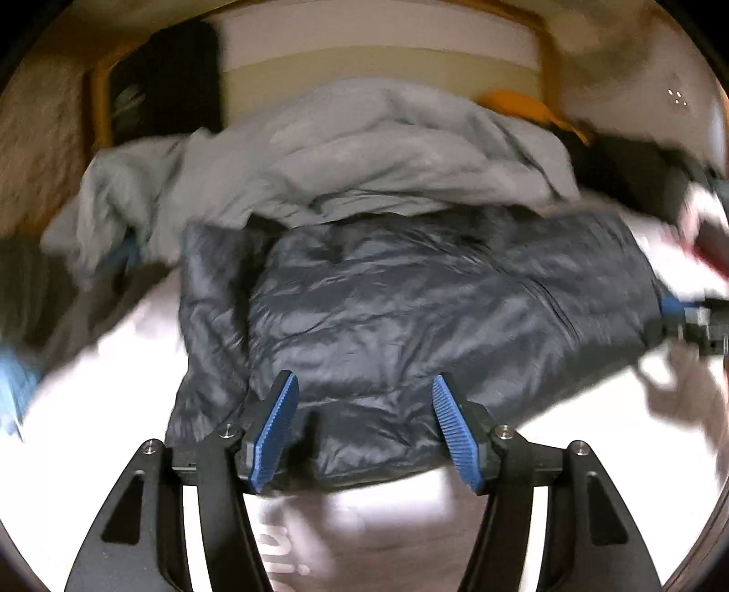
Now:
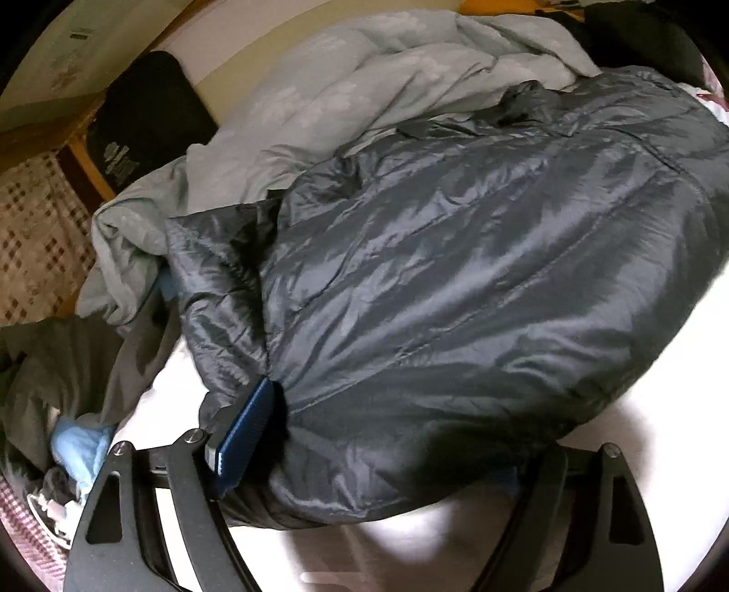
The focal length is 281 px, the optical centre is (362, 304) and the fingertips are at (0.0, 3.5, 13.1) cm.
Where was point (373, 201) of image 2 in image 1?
[352, 280]
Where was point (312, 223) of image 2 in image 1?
[297, 271]
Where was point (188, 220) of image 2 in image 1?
[208, 230]
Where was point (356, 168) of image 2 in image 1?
[342, 242]
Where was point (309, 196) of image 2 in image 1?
[300, 247]
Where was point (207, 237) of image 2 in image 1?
[222, 253]
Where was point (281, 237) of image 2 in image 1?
[271, 272]
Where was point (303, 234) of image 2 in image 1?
[290, 278]
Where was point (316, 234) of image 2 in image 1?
[302, 285]
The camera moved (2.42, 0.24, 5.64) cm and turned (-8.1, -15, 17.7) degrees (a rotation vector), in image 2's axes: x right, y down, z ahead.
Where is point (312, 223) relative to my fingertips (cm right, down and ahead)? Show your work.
Match in image 1: (297, 271)
Lens distortion: small
With the camera's turn undone = (297, 271) rotated by (8.1, 15, -17.7) degrees = (357, 242)
Shift in x = 357 − 312 = 45 px
Pixels from centre = 357 − 362 = -5 px
Depth = (focal length × move right − pixels from centre × move ahead) / shift = (281 × 2.42 − (-5) × 5.64) / 45 = (680.02 − (-28.2)) / 45 = 708.22 / 45 = 15.7 cm
Right of the camera ≈ -2.9 cm
Down from the camera ≈ -4.7 cm
Offset = (right, down, depth) − fingertips = (-2.9, -4.7, 15.7) − (0.0, 3.5, 13.1) = (-2.9, -8.2, 2.6) cm
Between the fingers? no
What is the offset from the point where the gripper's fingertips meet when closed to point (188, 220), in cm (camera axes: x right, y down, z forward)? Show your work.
Match in image 1: (208, 230)
Lens distortion: large, but it has little effect on this depth
With the camera's turn undone = (208, 230) rotated by (8.1, 15, -17.7) degrees = (270, 234)
Shift in x = 270 − 188 = 82 px
Pixels from centre = 270 − 362 = -92 px
Depth = (focal length × move right − pixels from centre × move ahead) / shift = (281 × 2.42 − (-92) × 5.64) / 82 = (680.02 − (-518.88)) / 82 = 1198.9 / 82 = 14.6 cm
Right of the camera ≈ -11.0 cm
Down from the camera ≈ -5.3 cm
Offset = (right, down, depth) − fingertips = (-11.0, -5.3, 14.6) − (0.0, 3.5, 13.1) = (-11.0, -8.8, 1.5) cm
Between the fingers? no
